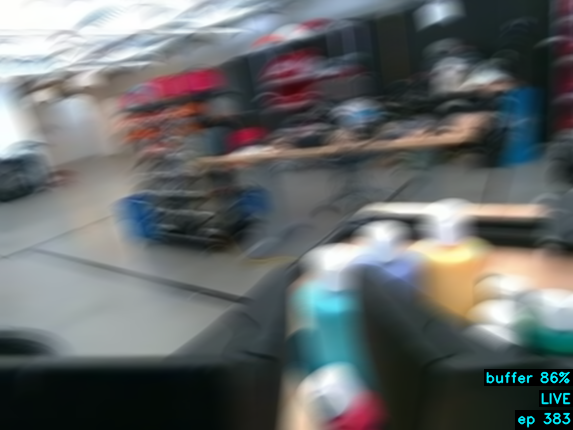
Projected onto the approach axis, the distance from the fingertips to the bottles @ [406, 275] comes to 14.2 cm.
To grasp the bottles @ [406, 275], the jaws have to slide right.
